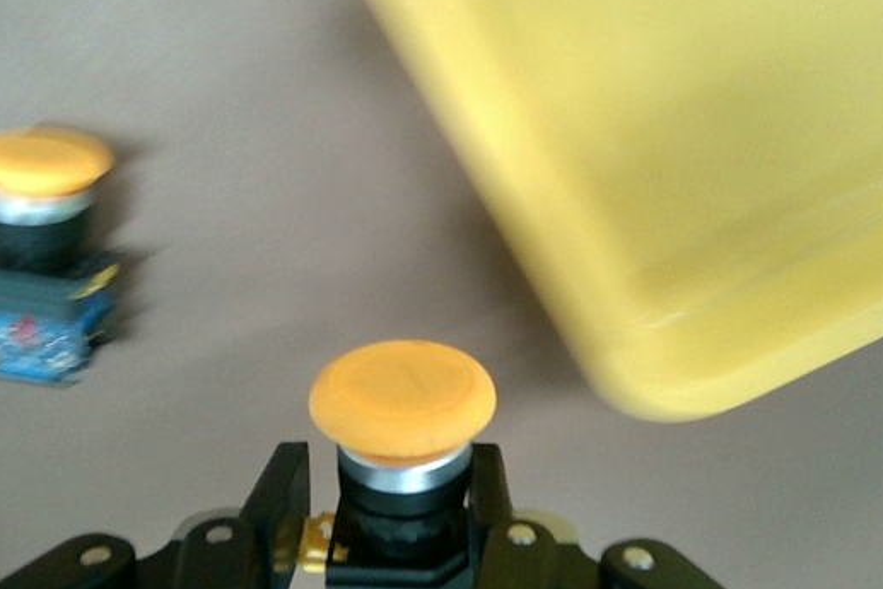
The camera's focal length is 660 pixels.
breadth of the orange-yellow button: 0.04 m.
spatial distance the orange-yellow button at (402, 417) to the yellow tray at (704, 86): 0.16 m.
